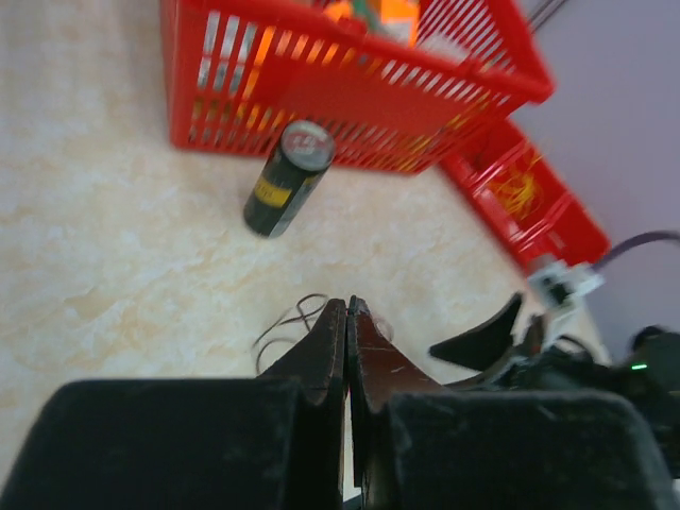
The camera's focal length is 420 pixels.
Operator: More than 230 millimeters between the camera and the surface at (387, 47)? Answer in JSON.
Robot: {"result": true}
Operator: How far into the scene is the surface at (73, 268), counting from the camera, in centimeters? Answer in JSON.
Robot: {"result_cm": 39.2}
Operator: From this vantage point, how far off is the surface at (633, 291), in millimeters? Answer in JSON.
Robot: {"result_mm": 753}
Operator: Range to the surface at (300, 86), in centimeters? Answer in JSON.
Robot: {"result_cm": 41.9}
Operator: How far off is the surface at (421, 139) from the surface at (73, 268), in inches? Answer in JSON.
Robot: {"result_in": 17.1}
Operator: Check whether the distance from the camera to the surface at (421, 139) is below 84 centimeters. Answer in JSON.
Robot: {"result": true}
